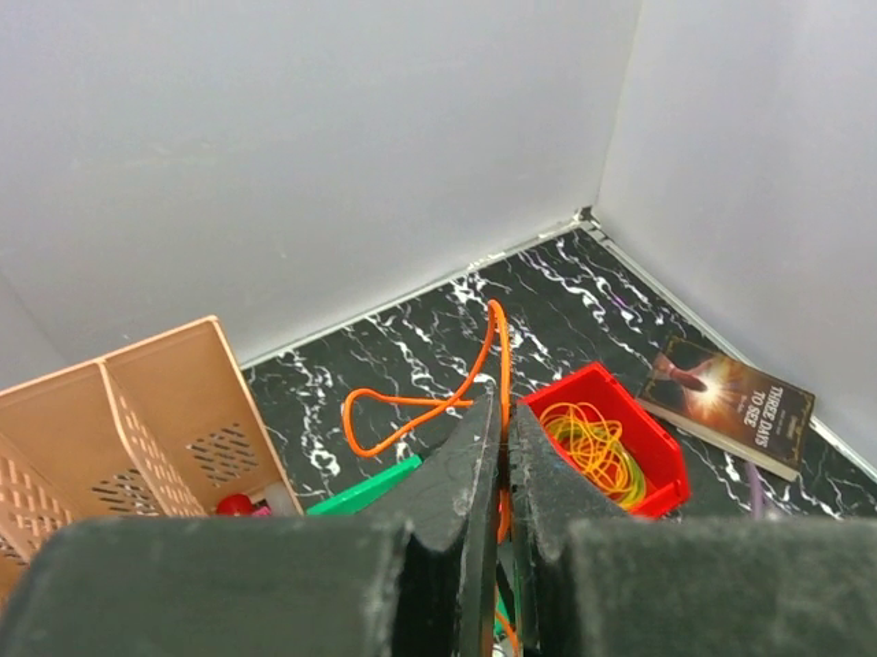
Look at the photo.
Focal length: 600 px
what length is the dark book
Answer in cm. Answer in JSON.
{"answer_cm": 20}
